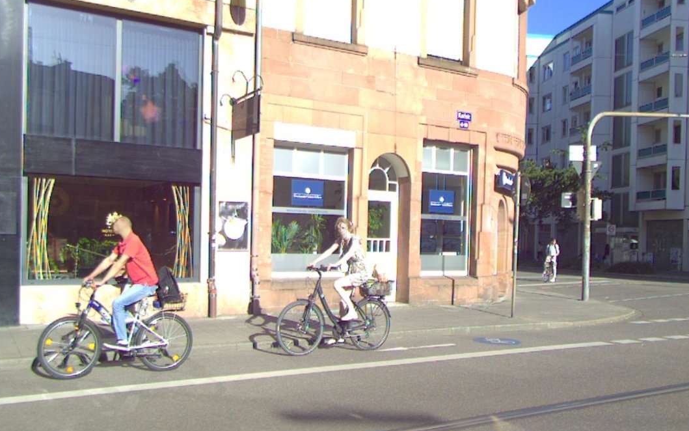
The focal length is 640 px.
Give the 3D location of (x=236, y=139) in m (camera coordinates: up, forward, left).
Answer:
(1.32, 11.50, 1.95)

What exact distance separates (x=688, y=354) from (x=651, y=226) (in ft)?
127

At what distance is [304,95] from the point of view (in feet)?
40.5

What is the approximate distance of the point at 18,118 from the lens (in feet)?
31.8

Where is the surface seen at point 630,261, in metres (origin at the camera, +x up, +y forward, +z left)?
(-2.57, 37.72, -16.49)

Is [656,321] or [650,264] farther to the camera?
[650,264]

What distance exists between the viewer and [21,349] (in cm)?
762

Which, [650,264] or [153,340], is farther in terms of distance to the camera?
[650,264]

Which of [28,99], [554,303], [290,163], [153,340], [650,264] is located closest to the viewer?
[153,340]

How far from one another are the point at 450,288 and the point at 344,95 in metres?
4.73

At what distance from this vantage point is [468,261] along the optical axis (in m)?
14.8

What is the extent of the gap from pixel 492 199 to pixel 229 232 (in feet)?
22.9

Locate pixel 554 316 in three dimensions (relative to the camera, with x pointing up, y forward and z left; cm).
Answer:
(-187, 1237, -399)

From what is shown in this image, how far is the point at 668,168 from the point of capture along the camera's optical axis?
45.1m

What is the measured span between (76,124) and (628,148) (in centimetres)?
4144

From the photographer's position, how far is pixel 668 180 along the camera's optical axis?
44.9m

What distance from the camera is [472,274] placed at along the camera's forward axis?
14.6 metres

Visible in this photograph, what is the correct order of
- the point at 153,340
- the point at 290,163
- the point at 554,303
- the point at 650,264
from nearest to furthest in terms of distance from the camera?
1. the point at 153,340
2. the point at 290,163
3. the point at 554,303
4. the point at 650,264

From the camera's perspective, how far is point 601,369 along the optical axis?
7573 millimetres

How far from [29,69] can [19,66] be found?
0.59ft

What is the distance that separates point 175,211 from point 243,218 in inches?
47.0

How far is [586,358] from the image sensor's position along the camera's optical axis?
8285 millimetres

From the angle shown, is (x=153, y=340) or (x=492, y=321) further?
(x=492, y=321)
